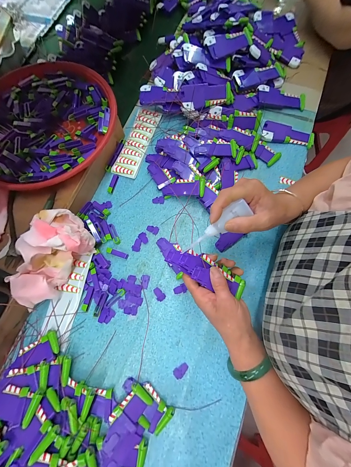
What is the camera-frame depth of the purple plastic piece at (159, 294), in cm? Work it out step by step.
Opposite edges: (156, 287), (162, 301)
True size across the line of sight ≈ 2.9 cm
Apparent size = sqrt((162 - 156)^2 + (301 - 287)^2) = 15 px
Focal length ≈ 200 px
Depth = focal length * true size / apparent size = 200 * 2.9 / 15 = 38.7 cm
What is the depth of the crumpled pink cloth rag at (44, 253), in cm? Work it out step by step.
Opposite edges: (78, 217), (13, 298)
True size across the line of sight ≈ 18.2 cm
Apparent size = sqrt((78 - 13)^2 + (298 - 217)^2) = 104 px
Depth = focal length * true size / apparent size = 200 * 18.2 / 104 = 35.0 cm
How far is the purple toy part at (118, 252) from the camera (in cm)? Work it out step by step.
Opposite edges: (106, 249), (128, 257)
True size across the line of sight ≈ 4.7 cm
Apparent size = sqrt((128 - 106)^2 + (257 - 249)^2) = 23 px
Depth = focal length * true size / apparent size = 200 * 4.7 / 23 = 40.9 cm
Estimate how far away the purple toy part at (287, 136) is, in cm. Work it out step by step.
Opposite edges: (261, 130), (313, 140)
True size across the line of sight ≈ 12.4 cm
Apparent size = sqrt((313 - 261)^2 + (140 - 130)^2) = 53 px
Depth = focal length * true size / apparent size = 200 * 12.4 / 53 = 46.8 cm
